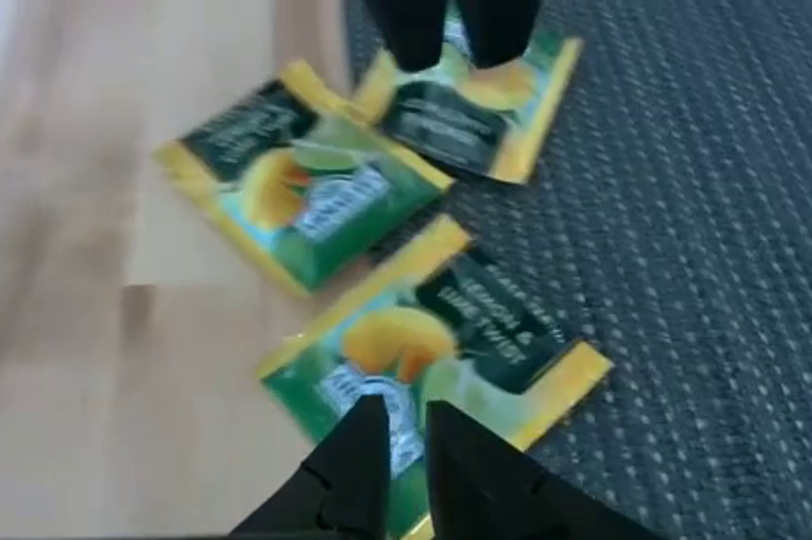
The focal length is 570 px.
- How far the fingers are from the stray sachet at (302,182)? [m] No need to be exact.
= 0.10
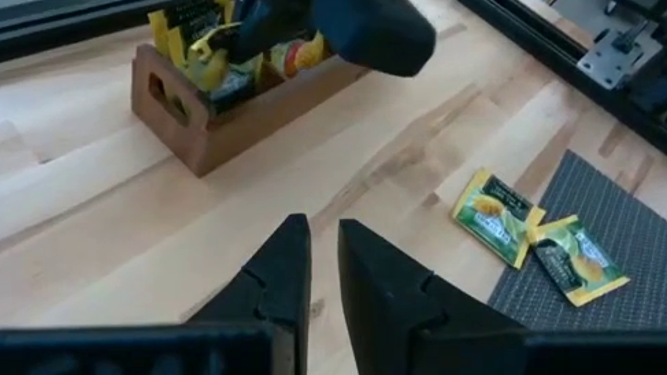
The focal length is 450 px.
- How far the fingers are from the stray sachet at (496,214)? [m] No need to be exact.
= 0.30
